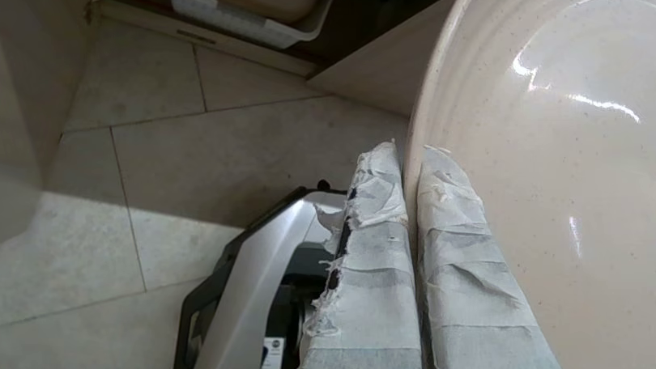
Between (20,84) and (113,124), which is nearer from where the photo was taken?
(20,84)

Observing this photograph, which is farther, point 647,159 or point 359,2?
point 359,2

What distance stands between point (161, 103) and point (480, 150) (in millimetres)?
980

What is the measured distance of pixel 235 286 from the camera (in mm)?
839

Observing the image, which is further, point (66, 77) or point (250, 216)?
point (250, 216)

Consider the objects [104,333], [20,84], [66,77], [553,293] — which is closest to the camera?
[553,293]

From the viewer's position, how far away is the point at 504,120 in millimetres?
146

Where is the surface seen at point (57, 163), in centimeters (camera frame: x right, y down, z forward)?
(-49.4, -3.7, 99.7)

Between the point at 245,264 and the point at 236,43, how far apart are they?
41.6 centimetres

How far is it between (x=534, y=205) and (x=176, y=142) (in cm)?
97.4

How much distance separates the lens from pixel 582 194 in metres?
0.153

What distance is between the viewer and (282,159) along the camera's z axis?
111.0cm

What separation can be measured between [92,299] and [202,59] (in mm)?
502

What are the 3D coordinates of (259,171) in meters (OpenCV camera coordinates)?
(-0.138, -0.027, 1.098)

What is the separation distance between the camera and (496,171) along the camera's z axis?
0.146m

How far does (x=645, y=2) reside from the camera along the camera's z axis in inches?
5.94

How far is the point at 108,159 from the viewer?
101.8 cm

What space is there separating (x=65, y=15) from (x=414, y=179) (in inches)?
29.70

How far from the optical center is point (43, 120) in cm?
80.4

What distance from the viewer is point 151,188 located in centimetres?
104.1

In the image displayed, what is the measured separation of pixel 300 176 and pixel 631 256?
3.199 feet

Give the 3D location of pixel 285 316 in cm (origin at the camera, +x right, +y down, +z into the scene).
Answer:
(-7.2, 23.2, 91.9)

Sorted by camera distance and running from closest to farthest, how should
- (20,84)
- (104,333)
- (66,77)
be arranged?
1. (20,84)
2. (66,77)
3. (104,333)
